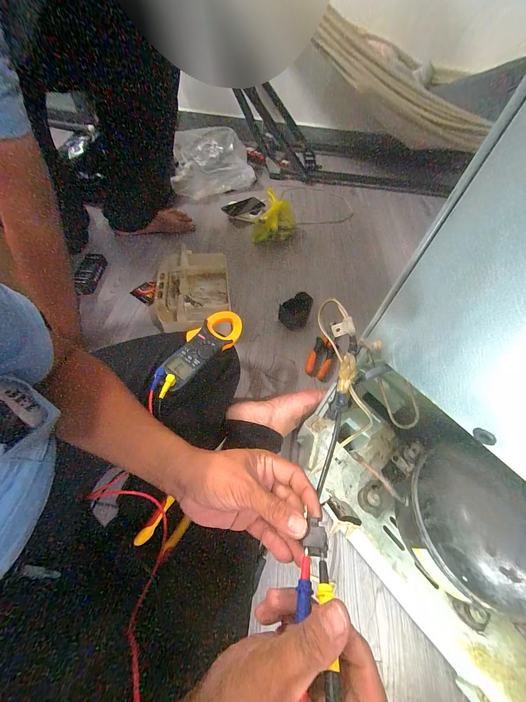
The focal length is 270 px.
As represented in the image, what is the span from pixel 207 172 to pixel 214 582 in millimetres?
1295

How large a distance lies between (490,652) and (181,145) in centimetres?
152.8

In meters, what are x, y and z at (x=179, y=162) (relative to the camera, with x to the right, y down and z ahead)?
(-0.341, -0.773, 1.094)

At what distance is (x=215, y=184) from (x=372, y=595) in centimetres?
131.4

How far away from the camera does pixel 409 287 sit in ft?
0.75

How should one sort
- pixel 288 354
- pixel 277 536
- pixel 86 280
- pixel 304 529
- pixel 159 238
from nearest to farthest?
pixel 304 529 → pixel 277 536 → pixel 288 354 → pixel 86 280 → pixel 159 238

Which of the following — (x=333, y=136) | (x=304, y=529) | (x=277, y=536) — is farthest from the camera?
(x=333, y=136)

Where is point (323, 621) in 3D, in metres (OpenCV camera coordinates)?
(0.039, 0.174, 0.172)

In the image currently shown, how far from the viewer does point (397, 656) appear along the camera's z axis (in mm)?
372

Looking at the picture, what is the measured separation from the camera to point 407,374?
10.57 inches

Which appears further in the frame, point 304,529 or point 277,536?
point 277,536

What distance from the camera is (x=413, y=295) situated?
231 mm

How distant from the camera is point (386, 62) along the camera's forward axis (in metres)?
0.89

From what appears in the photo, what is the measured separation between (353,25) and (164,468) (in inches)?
49.77

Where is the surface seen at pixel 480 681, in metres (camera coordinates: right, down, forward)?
(0.274, 0.415, 0.335)

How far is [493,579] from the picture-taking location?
24.4 cm

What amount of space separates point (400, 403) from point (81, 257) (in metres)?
0.90

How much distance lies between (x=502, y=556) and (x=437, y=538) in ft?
0.17

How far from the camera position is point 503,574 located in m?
0.24

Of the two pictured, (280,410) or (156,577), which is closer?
(156,577)

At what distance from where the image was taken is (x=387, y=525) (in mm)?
406

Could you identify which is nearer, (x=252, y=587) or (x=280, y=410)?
(x=252, y=587)

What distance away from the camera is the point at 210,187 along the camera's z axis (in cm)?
107.0
